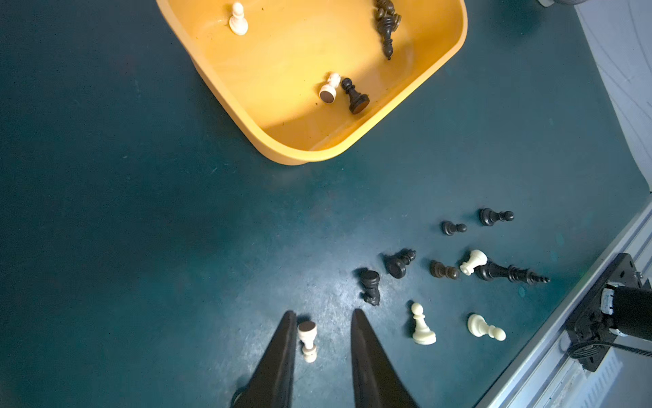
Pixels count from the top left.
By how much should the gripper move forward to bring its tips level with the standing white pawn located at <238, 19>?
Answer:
17.7 centimetres.
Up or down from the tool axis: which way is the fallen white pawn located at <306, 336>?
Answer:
Down.
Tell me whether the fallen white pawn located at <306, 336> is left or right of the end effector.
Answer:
Left.
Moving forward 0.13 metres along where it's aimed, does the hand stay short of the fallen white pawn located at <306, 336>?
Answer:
No.
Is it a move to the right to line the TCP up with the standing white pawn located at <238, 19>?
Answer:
No.
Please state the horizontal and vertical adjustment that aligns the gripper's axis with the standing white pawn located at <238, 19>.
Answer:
Left by 7.3 centimetres, up by 12.8 centimetres.
